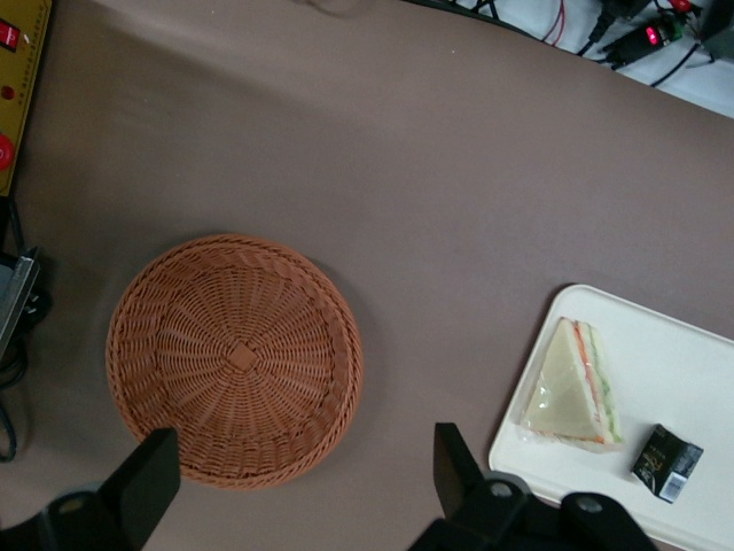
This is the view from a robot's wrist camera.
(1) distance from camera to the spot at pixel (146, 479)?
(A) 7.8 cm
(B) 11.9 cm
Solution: B
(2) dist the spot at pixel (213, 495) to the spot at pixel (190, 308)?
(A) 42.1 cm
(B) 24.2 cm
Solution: B
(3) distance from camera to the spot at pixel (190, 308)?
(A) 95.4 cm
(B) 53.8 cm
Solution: B
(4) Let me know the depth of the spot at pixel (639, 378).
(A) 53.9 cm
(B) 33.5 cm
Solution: A
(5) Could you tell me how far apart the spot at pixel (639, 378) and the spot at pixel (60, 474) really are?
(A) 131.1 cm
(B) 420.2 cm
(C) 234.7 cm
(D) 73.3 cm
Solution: D
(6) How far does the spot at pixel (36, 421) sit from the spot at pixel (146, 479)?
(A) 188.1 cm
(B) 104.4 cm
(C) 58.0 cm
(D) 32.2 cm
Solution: C
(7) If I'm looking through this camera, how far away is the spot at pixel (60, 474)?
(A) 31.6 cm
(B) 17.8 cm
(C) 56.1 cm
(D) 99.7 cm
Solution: C
